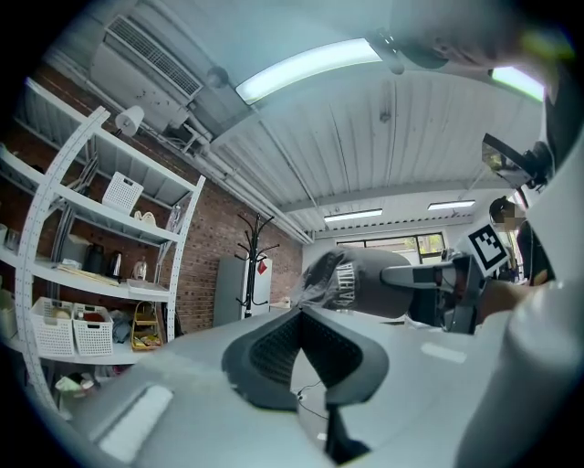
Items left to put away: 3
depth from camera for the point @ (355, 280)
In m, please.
Approximately 0.19 meters
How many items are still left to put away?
3 items
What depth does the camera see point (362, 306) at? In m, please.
Approximately 0.19 meters
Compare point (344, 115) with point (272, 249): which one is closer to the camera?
Point (344, 115)
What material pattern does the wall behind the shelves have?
Brick
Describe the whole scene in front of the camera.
A wide fisheye view shows a room with a brick wall, a pale ceiling with long bright lights, and white shelves on the left holding baskets and other items. Dark gripper jaws reach in over a light-coloured surface, and another gripper on the right is by a dark grey object with lettering on it. A dark coat rack stands by a grey cabinet further back.
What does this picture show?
It shows a gripper's view of a light work surface in a room with storage shelves, a brick wall and a second gripper by a dark grey object.
